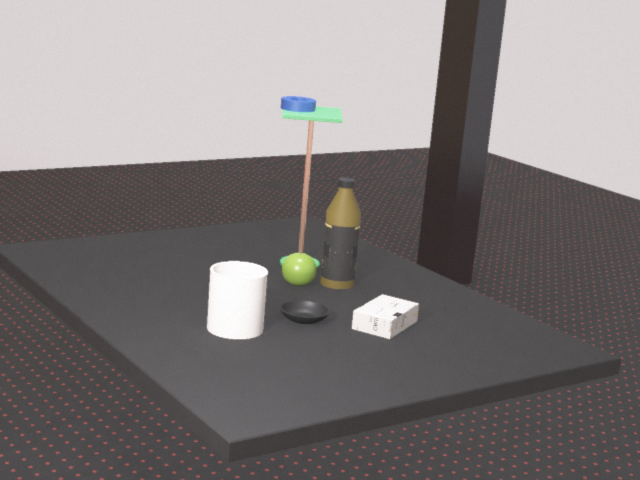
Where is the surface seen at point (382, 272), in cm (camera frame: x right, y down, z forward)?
(12.0, 6.2, 220.4)

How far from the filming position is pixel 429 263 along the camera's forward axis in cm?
511.7

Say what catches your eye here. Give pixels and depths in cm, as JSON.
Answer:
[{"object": "mug", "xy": [237, 300], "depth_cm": 178.4}]

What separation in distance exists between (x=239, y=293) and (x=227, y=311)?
0.117 feet

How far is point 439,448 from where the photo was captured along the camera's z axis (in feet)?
11.46

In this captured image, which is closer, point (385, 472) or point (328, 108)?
point (328, 108)

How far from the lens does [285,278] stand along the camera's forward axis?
2072mm

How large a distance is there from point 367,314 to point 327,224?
25.8cm

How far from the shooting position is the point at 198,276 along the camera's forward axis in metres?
2.09

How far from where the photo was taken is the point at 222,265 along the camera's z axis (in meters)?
1.85

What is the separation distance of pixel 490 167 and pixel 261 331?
5.98 metres

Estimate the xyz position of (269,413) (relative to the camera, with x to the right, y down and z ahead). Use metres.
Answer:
(-0.068, 0.234, 1.546)

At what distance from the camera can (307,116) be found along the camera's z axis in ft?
6.78

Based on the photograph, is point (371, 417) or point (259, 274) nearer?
point (371, 417)

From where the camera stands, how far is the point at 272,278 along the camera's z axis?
2.11 metres

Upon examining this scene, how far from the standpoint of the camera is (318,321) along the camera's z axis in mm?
1883

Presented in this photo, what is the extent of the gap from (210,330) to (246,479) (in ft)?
4.85
